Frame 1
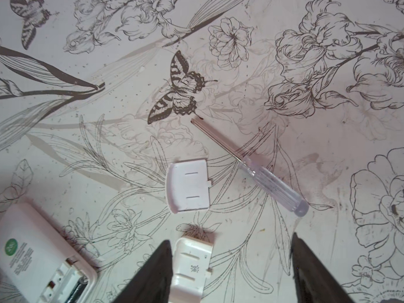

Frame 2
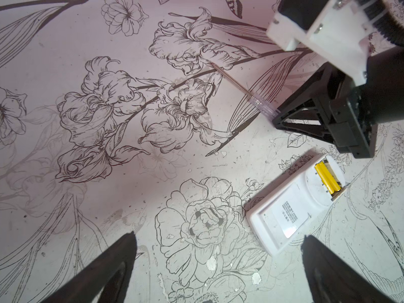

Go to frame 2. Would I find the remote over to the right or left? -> Right
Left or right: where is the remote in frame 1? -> Left
